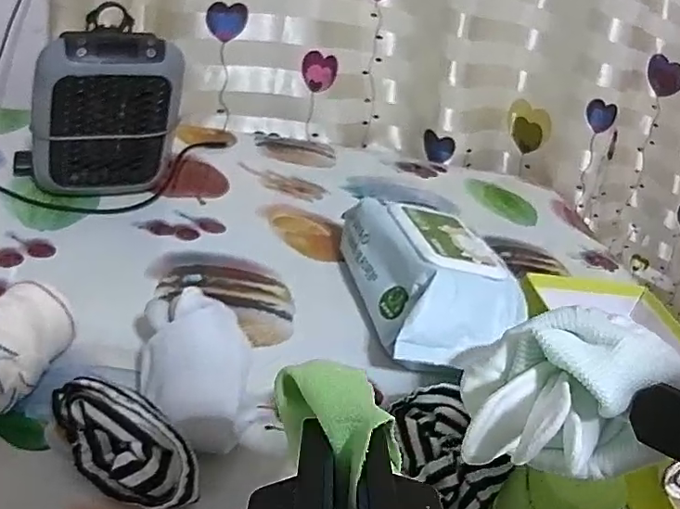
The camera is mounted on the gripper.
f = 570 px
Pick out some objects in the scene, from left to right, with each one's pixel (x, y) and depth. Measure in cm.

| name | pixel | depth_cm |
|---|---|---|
| gray portable heater | [106, 96] | 38.3 |
| wet wipes pack | [433, 292] | 34.0 |

